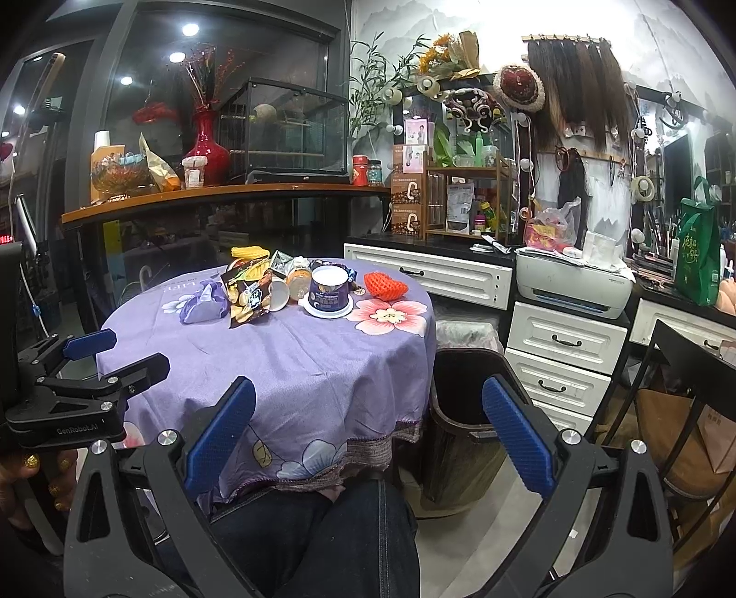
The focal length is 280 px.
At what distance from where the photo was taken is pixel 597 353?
69.7 centimetres

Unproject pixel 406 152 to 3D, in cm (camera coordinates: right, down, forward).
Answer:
(19.2, -72.8, 127.8)

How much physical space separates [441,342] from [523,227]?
61.9 centimetres

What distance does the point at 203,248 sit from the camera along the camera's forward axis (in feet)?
5.953

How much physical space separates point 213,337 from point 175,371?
10.4 cm

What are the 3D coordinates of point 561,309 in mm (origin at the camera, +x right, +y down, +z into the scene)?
(630, 39, 767)

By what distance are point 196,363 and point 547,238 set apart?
0.999 metres

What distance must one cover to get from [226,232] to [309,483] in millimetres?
2389

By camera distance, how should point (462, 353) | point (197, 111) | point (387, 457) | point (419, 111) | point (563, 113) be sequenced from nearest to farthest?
point (387, 457)
point (462, 353)
point (563, 113)
point (197, 111)
point (419, 111)

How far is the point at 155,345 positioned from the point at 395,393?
0.393m

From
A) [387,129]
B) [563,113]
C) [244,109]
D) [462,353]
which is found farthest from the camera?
[387,129]

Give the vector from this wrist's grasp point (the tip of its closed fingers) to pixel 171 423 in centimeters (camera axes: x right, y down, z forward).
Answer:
(-23.1, 11.1, 12.0)

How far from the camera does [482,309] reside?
1008 mm

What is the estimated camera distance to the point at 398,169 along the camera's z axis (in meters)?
1.334

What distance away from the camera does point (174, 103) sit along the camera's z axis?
102.0cm

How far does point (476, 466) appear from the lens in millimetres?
481

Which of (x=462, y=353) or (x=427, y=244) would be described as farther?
(x=427, y=244)

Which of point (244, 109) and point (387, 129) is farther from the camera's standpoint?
point (387, 129)

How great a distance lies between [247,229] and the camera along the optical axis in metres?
2.235

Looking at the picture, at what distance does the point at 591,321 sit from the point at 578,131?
0.817 metres

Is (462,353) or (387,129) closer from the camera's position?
(462,353)

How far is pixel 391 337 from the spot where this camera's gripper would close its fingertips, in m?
0.292

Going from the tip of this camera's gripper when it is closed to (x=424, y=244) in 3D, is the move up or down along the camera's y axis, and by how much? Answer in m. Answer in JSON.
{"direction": "up", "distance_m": 0.254}

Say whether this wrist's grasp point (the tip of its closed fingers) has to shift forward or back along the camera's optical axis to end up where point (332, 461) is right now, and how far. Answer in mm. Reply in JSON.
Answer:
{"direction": "forward", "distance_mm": 196}

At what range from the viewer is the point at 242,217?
2.293 meters

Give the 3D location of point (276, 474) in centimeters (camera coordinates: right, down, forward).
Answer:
(-12.2, 23.7, 31.0)

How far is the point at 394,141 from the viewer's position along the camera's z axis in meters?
1.418
